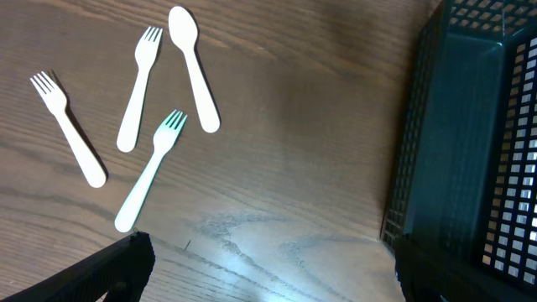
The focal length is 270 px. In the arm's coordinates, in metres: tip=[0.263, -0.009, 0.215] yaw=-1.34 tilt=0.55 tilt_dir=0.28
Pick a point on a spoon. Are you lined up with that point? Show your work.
Spoon: at (183, 28)
Going straight down, the gripper lands at: (274, 198)
Offset right in the picture ≈ -0.115 m
Offset up in the picture ≈ 0.207 m
Picture right, in the arm's axes = (cos(yaw), sin(yaw)) = (cos(-1.34), sin(-1.34)) = (0.229, -0.973)
Picture up, in the arm's axes = (-sin(yaw), cos(yaw)) = (0.973, 0.229)
Move = offset right × picture right + offset up × picture up = -0.115 × (0.229, -0.973) + 0.207 × (0.973, 0.229) = (0.175, 0.159) m
Target = tip + move = (0.263, -0.009) + (0.175, 0.159) = (0.438, 0.150) m
Length of the move = √(0.175² + 0.159²) = 0.236 m
Lined up (within 0.02 m)? 0.236 ≥ 0.02, so no
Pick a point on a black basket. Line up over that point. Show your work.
Black basket: at (463, 210)
Going straight down, the gripper lands at: (274, 198)
Offset right in the picture ≈ 0.213 m
Offset up in the picture ≈ -0.011 m
Picture right, in the arm's axes = (cos(yaw), sin(yaw)) = (cos(-1.34), sin(-1.34)) = (0.229, -0.973)
Picture up, in the arm's axes = (-sin(yaw), cos(yaw)) = (0.973, 0.229)
Move = offset right × picture right + offset up × picture up = 0.213 × (0.229, -0.973) + (-0.011) × (0.973, 0.229) = (0.038, -0.210) m
Target = tip + move = (0.263, -0.009) + (0.038, -0.210) = (0.301, -0.219) m
Length of the move = √(0.038² + (-0.210)²) = 0.213 m
Lined up already (within 0.02 m)? 0.213 ≥ 0.02, so no
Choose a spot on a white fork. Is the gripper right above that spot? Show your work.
White fork: at (53, 96)
Going straight down, the gripper lands at: (274, 198)
Offset right in the picture ≈ -0.279 m
Offset up in the picture ≈ 0.123 m
Picture right, in the arm's axes = (cos(yaw), sin(yaw)) = (cos(-1.34), sin(-1.34)) = (0.229, -0.973)
Picture up, in the arm's axes = (-sin(yaw), cos(yaw)) = (0.973, 0.229)
Move = offset right × picture right + offset up × picture up = -0.279 × (0.229, -0.973) + 0.123 × (0.973, 0.229) = (0.056, 0.300) m
Target = tip + move = (0.263, -0.009) + (0.056, 0.300) = (0.319, 0.291) m
Length of the move = √(0.056² + 0.300²) = 0.305 m
Lined up (within 0.02 m)? 0.305 ≥ 0.02, so no
